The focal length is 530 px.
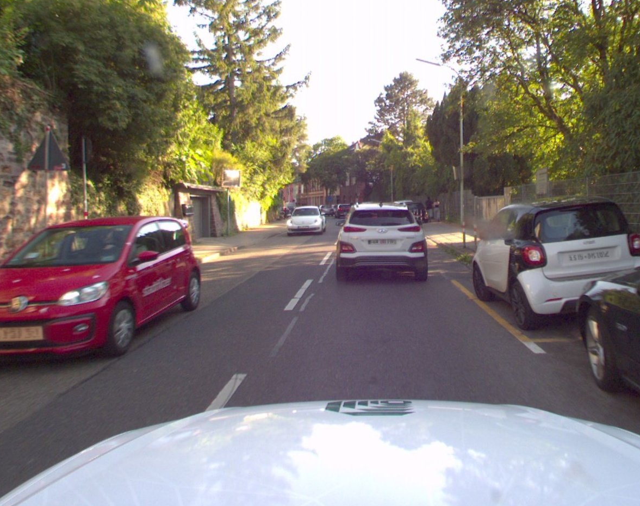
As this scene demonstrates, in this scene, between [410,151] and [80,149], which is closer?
[80,149]

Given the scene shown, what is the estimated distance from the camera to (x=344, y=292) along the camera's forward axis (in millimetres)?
9275

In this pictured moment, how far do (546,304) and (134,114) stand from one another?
10658mm

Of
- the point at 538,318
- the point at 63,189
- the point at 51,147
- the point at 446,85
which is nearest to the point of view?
the point at 538,318

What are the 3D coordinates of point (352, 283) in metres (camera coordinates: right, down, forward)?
(0.66, 0.56, 10.17)

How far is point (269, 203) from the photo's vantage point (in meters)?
44.1

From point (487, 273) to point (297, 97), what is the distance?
108 ft

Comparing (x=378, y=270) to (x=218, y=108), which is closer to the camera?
(x=378, y=270)

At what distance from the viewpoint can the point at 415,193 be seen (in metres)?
48.7

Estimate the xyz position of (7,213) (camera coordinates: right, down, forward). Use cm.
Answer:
(-551, -75, 985)

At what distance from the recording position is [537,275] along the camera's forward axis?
6181mm

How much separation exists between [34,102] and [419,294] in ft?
26.6

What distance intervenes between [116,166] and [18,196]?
192 inches

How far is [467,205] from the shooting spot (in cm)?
2722

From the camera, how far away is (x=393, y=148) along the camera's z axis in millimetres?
54278

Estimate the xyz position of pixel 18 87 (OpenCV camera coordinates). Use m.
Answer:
(-5.45, -3.00, 9.82)

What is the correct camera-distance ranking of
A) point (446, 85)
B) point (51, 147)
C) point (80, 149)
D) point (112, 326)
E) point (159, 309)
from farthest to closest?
point (446, 85)
point (80, 149)
point (51, 147)
point (159, 309)
point (112, 326)

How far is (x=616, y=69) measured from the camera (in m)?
11.0

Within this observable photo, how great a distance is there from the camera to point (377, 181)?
2801 inches

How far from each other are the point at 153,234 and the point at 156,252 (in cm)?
112

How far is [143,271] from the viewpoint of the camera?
655 cm

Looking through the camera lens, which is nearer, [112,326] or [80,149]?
[112,326]

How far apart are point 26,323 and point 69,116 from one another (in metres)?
7.50
